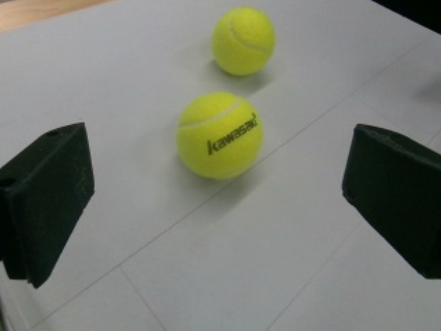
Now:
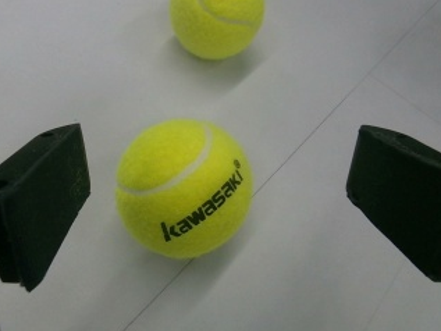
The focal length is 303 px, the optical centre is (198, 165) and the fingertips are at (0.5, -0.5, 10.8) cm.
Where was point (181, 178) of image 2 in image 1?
[221, 115]
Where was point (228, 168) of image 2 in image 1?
[249, 115]
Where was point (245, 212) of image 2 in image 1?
[258, 146]
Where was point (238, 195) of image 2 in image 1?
[254, 132]
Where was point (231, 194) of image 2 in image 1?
[250, 129]
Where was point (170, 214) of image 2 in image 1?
[214, 135]
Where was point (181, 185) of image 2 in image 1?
[221, 119]
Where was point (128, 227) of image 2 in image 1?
[184, 149]
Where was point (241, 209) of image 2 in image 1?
[256, 142]
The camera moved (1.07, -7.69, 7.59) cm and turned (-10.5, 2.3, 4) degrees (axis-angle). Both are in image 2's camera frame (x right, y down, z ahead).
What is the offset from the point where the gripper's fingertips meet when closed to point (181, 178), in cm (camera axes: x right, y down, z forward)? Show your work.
In image 1: (221, 115)
Lens distortion: small
Without the rotation = (221, 115) rotated by (10.5, -2.3, -4) degrees = (204, 55)
Disparity in y = 55 - 178 = -123 px
Pixels from centre = 55 - 165 = -110 px
Depth = (focal length * move down - pixels from centre * move ahead) / disparity = (303 * (-7.69) - (-110) * 7.59) / (-123) = (-2330.07 - (-834.9)) / (-123) = -1495.17 / (-123) = 12.2 cm
Right of the camera = (x - centre x) * depth / focal length = (181 - 198) * 12.2 / 303 = -0.7 cm
Down from the camera = (y - centre y) * depth / focal length = (178 - 165) * 12.2 / 303 = 0.5 cm
Offset = (right, down, depth) - fingertips = (-0.7, 0.5, 12.2) - (0.5, -0.5, 10.8) = (-1.2, 1.0, 1.4) cm
Would the fingertips close on that exact spot? maybe
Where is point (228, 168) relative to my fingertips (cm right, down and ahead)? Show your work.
In image 1: (249, 115)
Lens distortion: small
Without the rotation = (249, 115) rotated by (10.5, -2.3, -4) degrees = (233, 53)
Disparity in y = 53 - 168 = -115 px
Pixels from centre = 53 - 165 = -112 px
Depth = (focal length * move down - pixels from centre * move ahead) / disparity = (303 * (-7.69) - (-112) * 7.59) / (-115) = (-2330.07 - (-850.08)) / (-115) = -1479.99 / (-115) = 12.9 cm
Right of the camera = (x - centre x) * depth / focal length = (228 - 198) * 12.9 / 303 = 1.3 cm
Down from the camera = (y - centre y) * depth / focal length = (168 - 165) * 12.9 / 303 = 0.1 cm
Offset = (right, down, depth) - fingertips = (1.3, 0.1, 12.9) - (0.5, -0.5, 10.8) = (0.8, 0.6, 2.1) cm
Would the fingertips close on that exact spot? no
